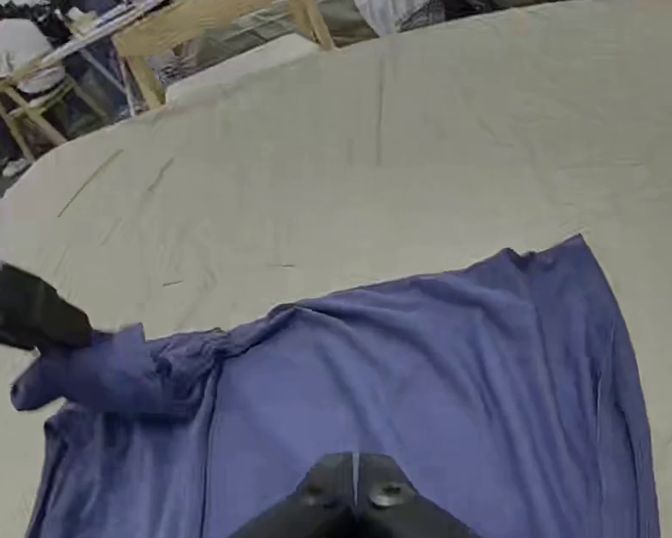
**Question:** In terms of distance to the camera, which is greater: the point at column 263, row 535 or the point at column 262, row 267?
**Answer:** point at column 262, row 267

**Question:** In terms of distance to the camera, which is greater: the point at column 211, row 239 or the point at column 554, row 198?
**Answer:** point at column 211, row 239

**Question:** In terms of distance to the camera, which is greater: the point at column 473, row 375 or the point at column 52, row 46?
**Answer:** point at column 52, row 46

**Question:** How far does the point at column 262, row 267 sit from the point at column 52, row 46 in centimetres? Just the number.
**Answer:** 344.5

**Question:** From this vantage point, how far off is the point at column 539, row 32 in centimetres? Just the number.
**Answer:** 80.3

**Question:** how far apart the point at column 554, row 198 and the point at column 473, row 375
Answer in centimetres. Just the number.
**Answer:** 23.1

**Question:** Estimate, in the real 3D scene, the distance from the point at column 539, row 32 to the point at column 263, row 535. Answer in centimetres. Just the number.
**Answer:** 96.8

